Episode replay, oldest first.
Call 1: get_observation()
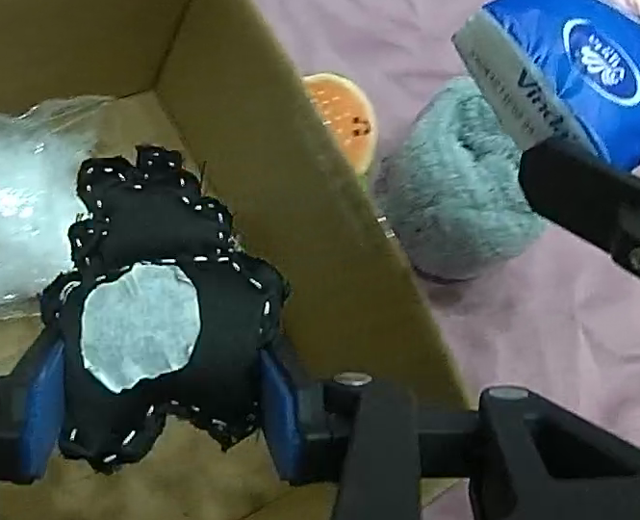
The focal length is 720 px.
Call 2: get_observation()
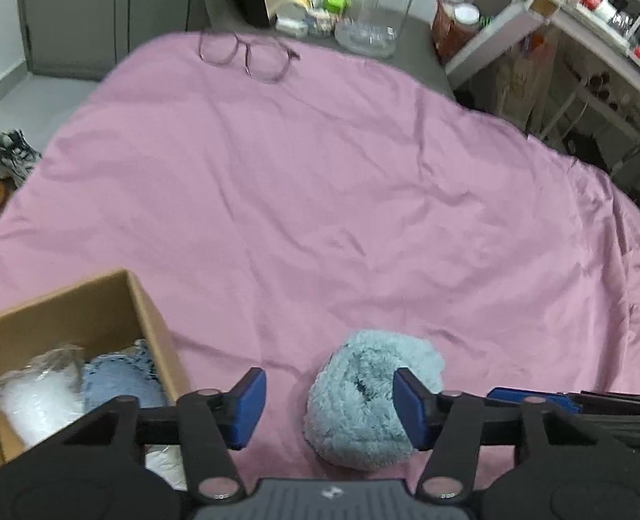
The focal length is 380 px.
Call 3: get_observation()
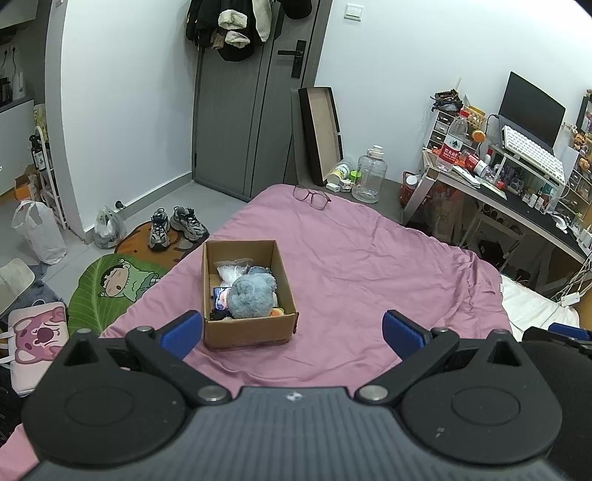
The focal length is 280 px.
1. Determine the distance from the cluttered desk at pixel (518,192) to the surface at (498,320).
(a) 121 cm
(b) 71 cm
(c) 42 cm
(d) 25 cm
b
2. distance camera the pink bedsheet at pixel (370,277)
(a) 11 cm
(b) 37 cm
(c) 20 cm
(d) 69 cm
d
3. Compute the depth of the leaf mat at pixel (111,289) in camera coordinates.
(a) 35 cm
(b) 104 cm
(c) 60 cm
b
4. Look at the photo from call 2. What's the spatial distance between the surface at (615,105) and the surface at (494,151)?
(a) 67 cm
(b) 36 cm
a
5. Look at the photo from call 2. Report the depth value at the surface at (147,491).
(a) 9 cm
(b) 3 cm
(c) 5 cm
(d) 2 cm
c
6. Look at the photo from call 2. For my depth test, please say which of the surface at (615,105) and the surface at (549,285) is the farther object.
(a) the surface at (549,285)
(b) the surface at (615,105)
b
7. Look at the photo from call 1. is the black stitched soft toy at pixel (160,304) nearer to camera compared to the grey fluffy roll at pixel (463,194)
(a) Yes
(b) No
a
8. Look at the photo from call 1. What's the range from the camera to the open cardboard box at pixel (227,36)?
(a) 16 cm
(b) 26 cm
b
